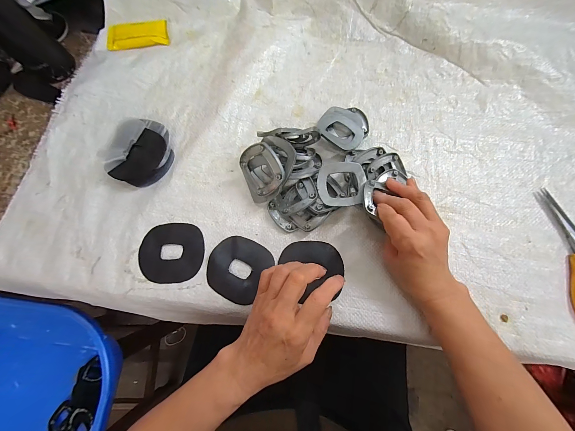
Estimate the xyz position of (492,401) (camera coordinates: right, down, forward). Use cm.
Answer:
(18.6, 16.9, 22.3)

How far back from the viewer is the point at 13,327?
1.704 feet

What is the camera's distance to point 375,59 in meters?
0.404

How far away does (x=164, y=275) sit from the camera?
0.312 metres

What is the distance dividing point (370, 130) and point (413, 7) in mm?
216

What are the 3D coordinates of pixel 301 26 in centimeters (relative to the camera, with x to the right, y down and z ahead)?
(2.4, -32.4, 42.1)

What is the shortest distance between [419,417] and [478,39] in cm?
112.3

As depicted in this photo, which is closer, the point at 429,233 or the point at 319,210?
the point at 429,233

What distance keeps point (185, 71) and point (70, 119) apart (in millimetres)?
191

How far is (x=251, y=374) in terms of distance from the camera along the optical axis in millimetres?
235

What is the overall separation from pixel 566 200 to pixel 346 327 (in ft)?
1.124

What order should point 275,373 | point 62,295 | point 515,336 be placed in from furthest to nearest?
point 62,295
point 515,336
point 275,373

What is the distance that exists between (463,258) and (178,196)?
0.384m

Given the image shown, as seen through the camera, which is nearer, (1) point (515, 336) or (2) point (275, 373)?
(2) point (275, 373)

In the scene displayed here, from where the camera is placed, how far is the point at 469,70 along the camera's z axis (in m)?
0.392

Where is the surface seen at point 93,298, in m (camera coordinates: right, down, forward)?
(-0.245, 0.105, 0.312)

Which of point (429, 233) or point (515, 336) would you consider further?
point (515, 336)

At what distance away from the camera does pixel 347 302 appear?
0.300 meters

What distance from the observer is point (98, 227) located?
1.092 ft

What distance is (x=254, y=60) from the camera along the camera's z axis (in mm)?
389

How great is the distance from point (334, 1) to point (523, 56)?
30.4 cm

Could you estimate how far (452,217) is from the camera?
327 mm

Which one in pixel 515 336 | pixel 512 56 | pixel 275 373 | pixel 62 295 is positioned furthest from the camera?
pixel 512 56
